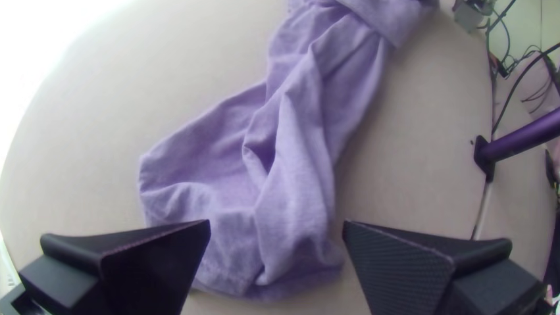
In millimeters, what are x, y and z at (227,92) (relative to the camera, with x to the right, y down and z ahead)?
(-55, -69, 230)

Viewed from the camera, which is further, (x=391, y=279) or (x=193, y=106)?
(x=193, y=106)

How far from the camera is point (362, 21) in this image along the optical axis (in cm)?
23.8

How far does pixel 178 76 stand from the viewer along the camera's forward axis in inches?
9.27

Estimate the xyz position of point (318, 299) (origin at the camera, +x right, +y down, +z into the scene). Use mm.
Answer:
(36, 129, 176)

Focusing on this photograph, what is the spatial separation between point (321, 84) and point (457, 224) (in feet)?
0.730

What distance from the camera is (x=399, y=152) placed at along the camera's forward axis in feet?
0.715

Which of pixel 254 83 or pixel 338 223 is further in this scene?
pixel 254 83

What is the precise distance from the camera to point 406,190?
20.7 cm

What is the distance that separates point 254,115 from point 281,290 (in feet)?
0.520

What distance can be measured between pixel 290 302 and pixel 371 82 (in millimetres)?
234

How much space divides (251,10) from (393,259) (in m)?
0.325

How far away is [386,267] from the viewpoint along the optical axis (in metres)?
0.069

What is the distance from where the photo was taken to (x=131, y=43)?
0.839 feet

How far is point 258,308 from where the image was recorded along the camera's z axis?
0.565ft

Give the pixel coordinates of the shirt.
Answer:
(265,210)

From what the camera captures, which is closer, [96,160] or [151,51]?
[96,160]

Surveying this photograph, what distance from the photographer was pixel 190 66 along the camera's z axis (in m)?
0.240
